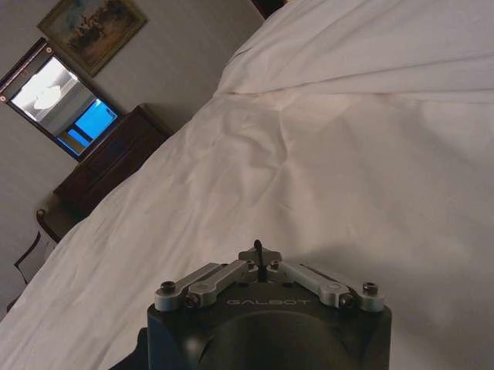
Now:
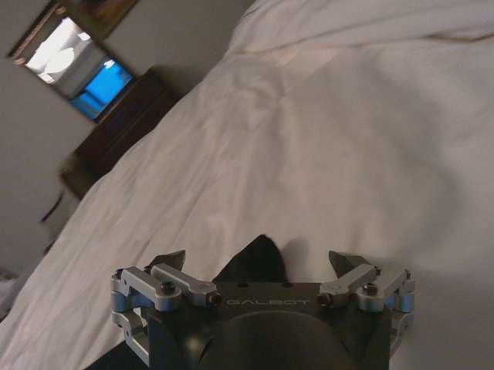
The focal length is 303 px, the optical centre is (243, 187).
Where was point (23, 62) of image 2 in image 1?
[4, 99]
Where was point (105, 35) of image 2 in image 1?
[92, 74]
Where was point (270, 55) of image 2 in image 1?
[264, 98]
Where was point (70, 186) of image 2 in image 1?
[46, 229]
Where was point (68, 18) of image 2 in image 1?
[53, 58]
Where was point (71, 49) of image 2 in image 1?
[58, 87]
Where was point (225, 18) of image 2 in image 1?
[214, 59]
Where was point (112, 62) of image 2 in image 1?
[99, 101]
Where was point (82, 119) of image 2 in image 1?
[66, 156]
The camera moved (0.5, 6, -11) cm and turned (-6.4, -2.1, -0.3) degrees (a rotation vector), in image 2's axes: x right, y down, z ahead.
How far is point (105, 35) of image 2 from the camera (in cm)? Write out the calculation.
In image 1: (92, 74)
Lens distortion: small
With the camera's turn undone = (92, 74) rotated by (6.4, 2.1, 0.3) degrees = (99, 35)
Shift in x = 99 − 105 = -6 px, too small to triangulate
Estimated depth ≈ 298.1 cm
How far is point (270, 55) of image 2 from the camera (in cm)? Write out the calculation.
In image 1: (264, 98)
Lens distortion: small
With the camera's turn undone = (264, 98) rotated by (6.4, 2.1, 0.3) degrees = (277, 60)
Shift in x = 277 − 270 = 7 px, too small to triangulate
Estimated depth ≈ 84.9 cm
